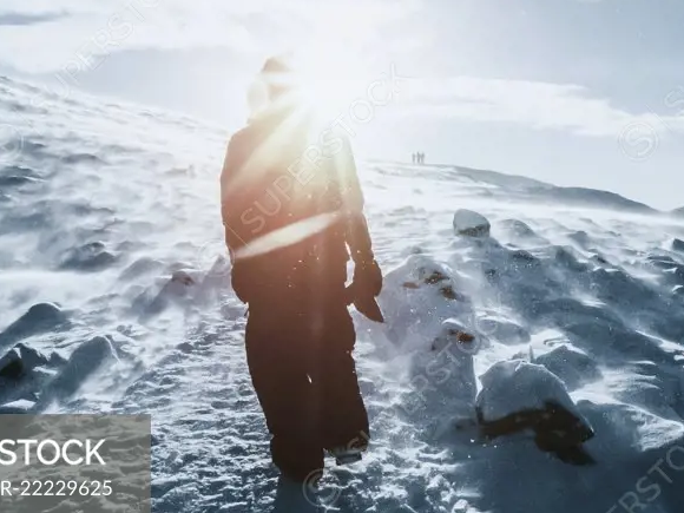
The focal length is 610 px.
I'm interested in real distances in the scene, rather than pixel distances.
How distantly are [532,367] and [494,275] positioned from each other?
101 inches

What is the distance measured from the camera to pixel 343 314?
13.0 ft

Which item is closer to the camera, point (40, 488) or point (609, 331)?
point (40, 488)

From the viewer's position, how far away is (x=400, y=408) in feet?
14.9

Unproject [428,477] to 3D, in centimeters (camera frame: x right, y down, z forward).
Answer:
(53, 131, 377)

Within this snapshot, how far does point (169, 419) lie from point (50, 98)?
17.8 meters

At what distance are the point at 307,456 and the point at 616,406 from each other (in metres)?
2.19

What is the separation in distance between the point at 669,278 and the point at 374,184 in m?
9.54

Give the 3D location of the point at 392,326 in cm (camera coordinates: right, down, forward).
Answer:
(48, 63, 572)

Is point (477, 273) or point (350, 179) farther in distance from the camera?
point (477, 273)

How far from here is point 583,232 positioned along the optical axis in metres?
8.08

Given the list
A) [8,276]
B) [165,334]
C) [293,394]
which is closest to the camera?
[293,394]

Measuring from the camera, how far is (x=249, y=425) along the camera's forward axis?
4.36 metres

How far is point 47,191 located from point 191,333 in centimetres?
508

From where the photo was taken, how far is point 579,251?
7.25m

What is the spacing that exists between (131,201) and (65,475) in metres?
6.47

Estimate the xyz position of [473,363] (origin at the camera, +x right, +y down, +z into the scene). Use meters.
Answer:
(1.08, 0.86, 4.97)

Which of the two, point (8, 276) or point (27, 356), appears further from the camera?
point (8, 276)

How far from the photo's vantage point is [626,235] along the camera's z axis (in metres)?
8.42

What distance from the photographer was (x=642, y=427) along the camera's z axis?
13.1 ft

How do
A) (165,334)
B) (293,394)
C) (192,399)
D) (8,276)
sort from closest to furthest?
1. (293,394)
2. (192,399)
3. (165,334)
4. (8,276)

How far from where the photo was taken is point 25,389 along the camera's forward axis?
482 cm

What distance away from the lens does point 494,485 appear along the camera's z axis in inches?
143
